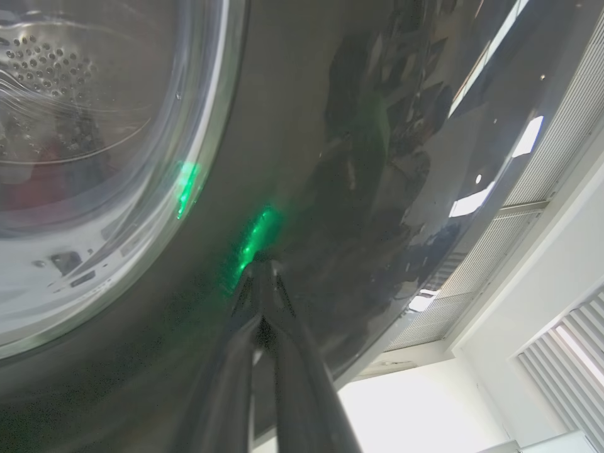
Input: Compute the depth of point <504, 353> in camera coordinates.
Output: 2.26 metres.
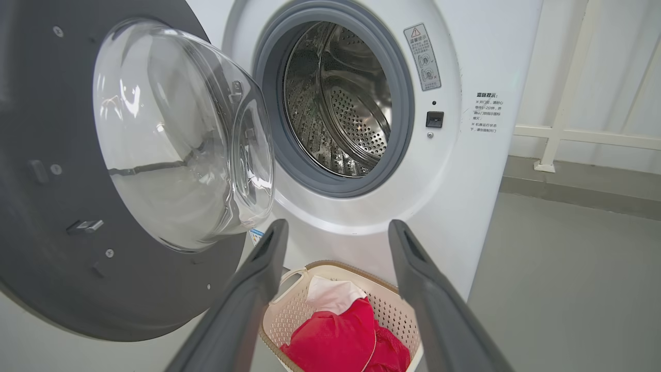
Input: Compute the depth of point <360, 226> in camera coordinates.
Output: 0.51 metres.
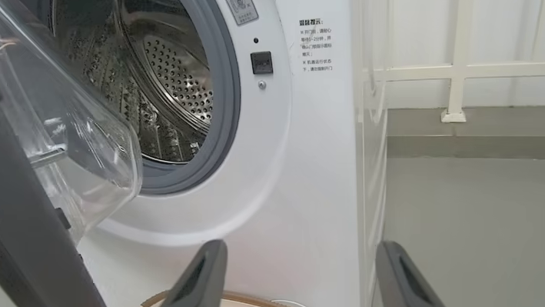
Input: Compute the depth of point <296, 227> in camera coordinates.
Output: 0.46 metres.
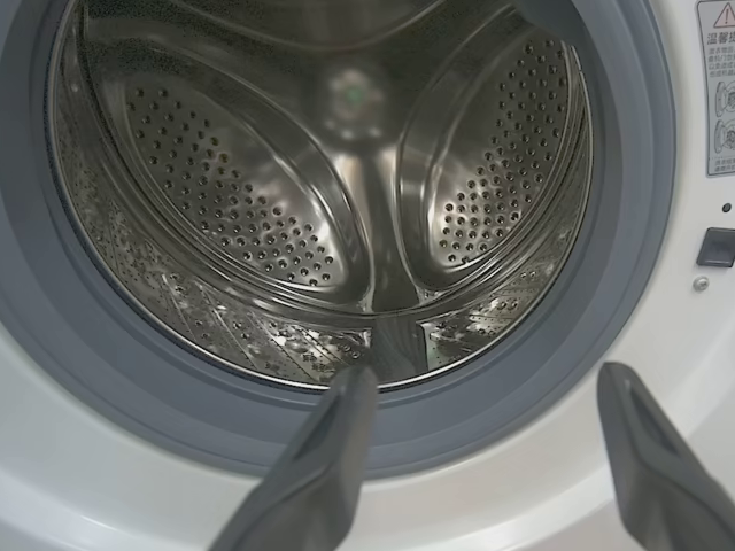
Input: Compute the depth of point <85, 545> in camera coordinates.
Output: 0.34 metres.
